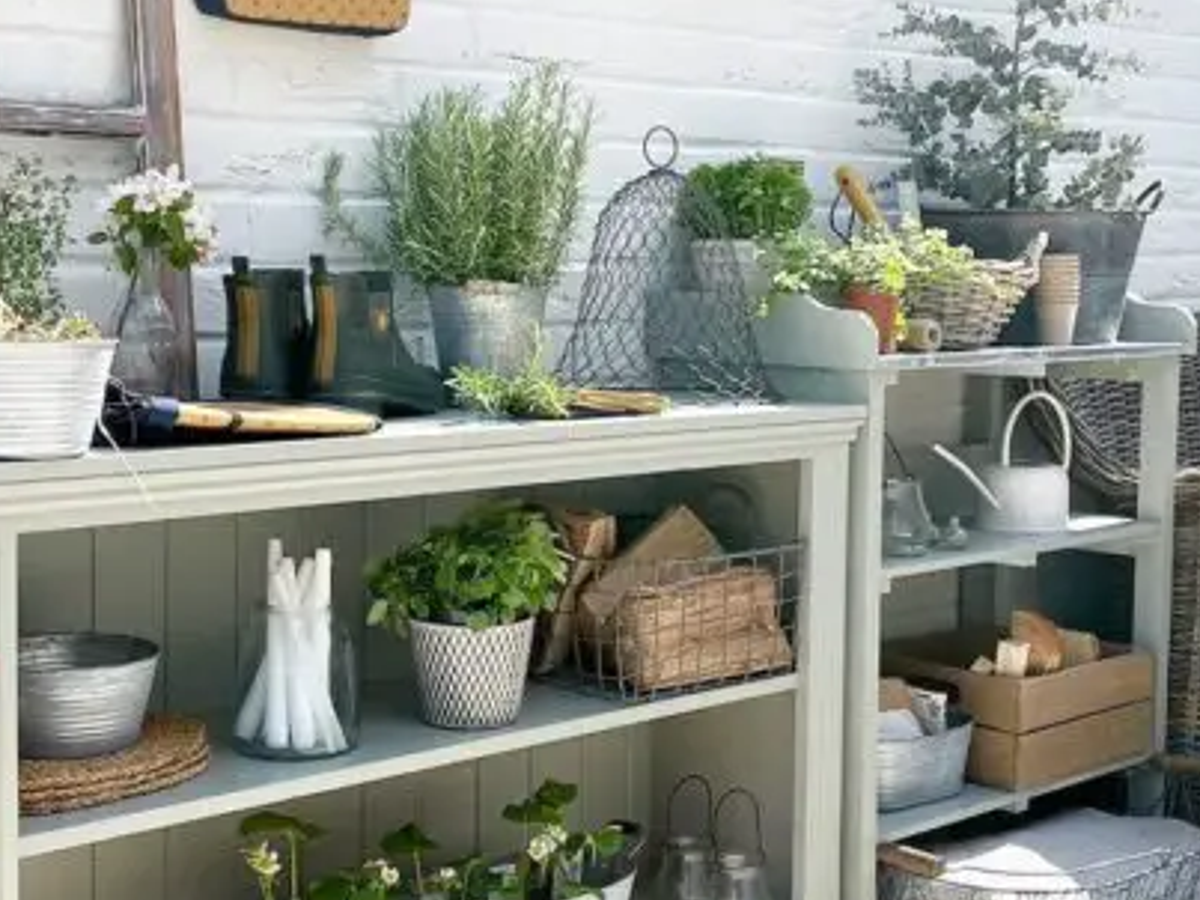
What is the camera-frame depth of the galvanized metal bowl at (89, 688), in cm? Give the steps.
Edges: (18, 693), (153, 693)
Actual size across the view: about 14.2 cm
Size in pixels = 153 - 18 = 135 px
Focal length: about 2010 px
Distance from the camera = focal length * actual size / size in pixels = 2010 * 14.2 / 135 = 211.4 cm
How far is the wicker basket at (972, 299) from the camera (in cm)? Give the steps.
Edges: (907, 297), (1028, 296)
Actual size across the view: about 17.5 cm
Size in pixels = sqrt((1028 - 907)^2 + (297 - 296)^2) = 121 px
Distance from the camera = focal length * actual size / size in pixels = 2010 * 17.5 / 121 = 290.7 cm
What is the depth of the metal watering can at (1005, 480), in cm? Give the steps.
Edges: (1030, 389), (1029, 534)
Actual size across the view: about 22.8 cm
Size in pixels = sqrt((1030 - 1029)^2 + (534 - 389)^2) = 145 px
Distance from the camera = focal length * actual size / size in pixels = 2010 * 22.8 / 145 = 316.1 cm
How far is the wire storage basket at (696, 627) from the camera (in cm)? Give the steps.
Edges: (575, 641), (789, 613)
Actual size across the view: about 28.0 cm
Size in pixels = sqrt((789 - 575)^2 + (641 - 613)^2) = 216 px
Distance from the camera = focal length * actual size / size in pixels = 2010 * 28.0 / 216 = 260.6 cm
